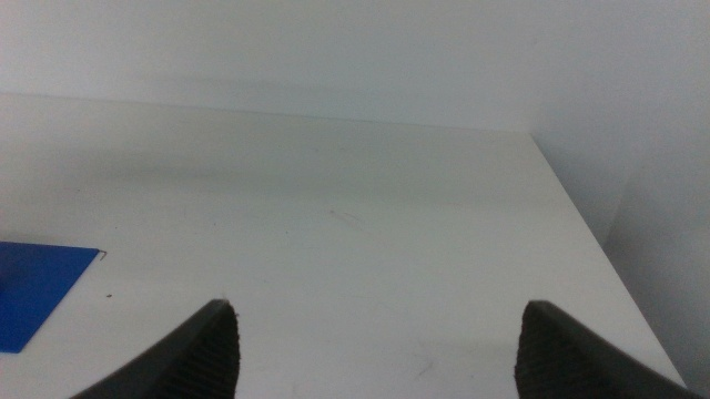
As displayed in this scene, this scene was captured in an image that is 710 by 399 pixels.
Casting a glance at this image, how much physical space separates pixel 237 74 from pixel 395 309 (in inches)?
16.14

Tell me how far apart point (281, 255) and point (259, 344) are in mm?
95

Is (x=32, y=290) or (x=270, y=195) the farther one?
(x=270, y=195)

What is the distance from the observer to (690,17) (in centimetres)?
57.9

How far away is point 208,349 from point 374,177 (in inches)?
17.40

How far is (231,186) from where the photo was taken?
494 millimetres

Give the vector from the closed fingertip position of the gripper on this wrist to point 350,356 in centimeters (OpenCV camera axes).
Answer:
(-1.0, 6.8, 19.8)

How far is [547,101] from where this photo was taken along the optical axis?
0.644 meters

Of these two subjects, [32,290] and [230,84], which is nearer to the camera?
[32,290]

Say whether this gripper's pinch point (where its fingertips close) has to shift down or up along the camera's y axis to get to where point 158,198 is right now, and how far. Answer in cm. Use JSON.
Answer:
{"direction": "up", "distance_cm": 3.1}

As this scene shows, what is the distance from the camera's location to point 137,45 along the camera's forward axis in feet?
2.049

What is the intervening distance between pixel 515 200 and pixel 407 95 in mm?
214

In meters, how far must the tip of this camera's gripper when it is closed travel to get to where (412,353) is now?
0.216

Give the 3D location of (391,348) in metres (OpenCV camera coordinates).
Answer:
(0.023, 0.097, 0.324)

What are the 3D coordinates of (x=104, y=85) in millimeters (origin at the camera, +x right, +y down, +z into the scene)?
(-325, -146, 655)

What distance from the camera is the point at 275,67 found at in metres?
0.633

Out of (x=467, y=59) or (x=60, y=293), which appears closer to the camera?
(x=60, y=293)

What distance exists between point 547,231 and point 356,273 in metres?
0.194

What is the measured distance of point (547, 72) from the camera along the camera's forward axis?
24.58 inches

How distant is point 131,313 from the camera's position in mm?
337

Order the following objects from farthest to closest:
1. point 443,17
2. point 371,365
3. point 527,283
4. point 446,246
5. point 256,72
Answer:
point 256,72 > point 443,17 > point 446,246 > point 527,283 > point 371,365

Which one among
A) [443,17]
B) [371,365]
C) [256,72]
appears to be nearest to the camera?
[371,365]

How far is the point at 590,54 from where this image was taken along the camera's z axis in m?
0.609

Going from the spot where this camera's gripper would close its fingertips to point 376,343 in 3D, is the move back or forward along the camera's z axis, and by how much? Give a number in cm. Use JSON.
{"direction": "forward", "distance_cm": 20.9}

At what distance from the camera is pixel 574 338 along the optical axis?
0.095 metres

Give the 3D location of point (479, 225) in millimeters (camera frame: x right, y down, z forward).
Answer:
(115, 25, 464)

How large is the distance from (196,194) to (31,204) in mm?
139
